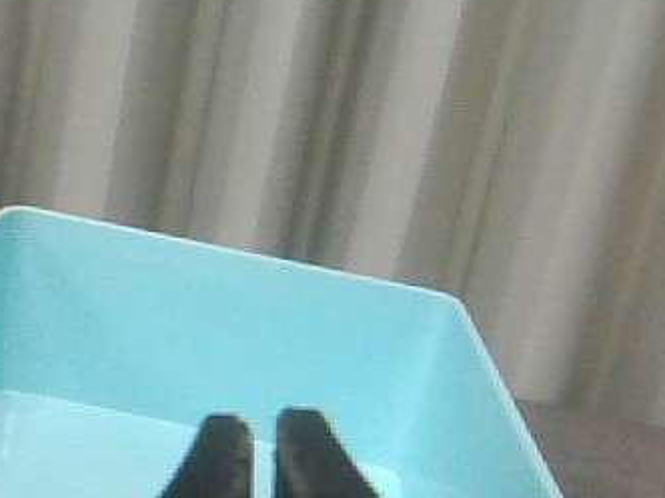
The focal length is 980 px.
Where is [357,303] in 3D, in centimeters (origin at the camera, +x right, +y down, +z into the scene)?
(1.3, 2.8, 52.0)

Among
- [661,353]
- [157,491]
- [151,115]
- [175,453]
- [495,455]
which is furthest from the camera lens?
[661,353]

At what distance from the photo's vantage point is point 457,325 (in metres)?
0.489

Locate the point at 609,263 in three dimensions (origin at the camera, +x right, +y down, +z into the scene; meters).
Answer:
(0.198, 0.010, 0.726)

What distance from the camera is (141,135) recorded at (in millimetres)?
677

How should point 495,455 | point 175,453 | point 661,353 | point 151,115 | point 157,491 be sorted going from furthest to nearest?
point 661,353 > point 151,115 > point 175,453 > point 157,491 > point 495,455

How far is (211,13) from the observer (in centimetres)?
68.9

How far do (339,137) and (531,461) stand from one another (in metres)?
0.411

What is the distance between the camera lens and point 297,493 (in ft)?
0.298

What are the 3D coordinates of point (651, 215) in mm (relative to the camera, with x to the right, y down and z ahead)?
(229, -24, 733)

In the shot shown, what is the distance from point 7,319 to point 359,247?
0.903ft

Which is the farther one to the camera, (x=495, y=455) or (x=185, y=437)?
(x=185, y=437)

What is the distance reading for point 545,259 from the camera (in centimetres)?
70.8

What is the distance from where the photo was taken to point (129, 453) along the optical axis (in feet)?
1.598

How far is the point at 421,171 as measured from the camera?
0.683 meters

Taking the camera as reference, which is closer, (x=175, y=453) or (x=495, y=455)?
(x=495, y=455)

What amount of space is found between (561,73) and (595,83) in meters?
0.025

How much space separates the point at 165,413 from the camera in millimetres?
529

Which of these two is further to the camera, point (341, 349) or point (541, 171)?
point (541, 171)

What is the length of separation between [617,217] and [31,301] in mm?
417

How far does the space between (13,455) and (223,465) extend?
0.395 meters

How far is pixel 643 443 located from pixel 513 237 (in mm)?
168

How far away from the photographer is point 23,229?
503 mm
